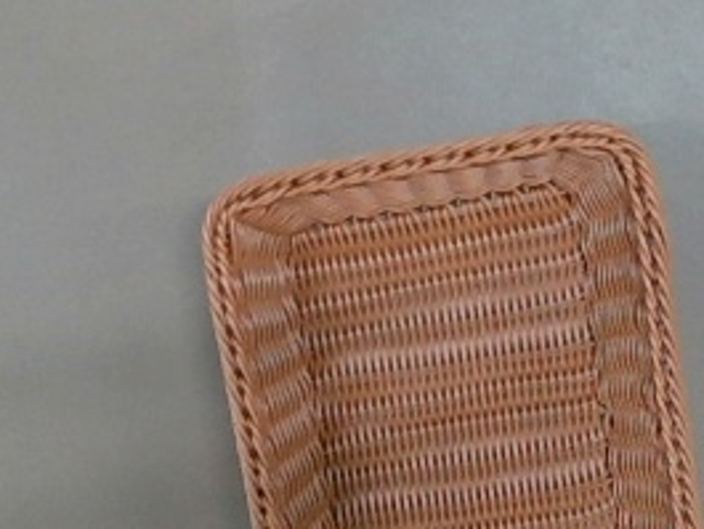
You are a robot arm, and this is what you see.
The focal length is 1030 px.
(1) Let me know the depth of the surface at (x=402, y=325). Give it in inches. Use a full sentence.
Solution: The camera sees the surface at (x=402, y=325) at a depth of 24 in.
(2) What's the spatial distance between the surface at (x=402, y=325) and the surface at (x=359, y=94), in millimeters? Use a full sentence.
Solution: In the real scene, the surface at (x=402, y=325) and the surface at (x=359, y=94) are separated by 137 mm, point to point.
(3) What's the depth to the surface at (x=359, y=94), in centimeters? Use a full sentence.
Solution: Seen from the camera, the surface at (x=359, y=94) lies at a depth of 60 cm.
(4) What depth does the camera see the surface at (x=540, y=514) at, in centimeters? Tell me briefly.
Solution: The surface at (x=540, y=514) is at a depth of 61 cm.
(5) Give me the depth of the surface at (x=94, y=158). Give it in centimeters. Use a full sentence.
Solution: From the lens, the surface at (x=94, y=158) is about 62 cm away.
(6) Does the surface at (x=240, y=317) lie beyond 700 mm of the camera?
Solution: No
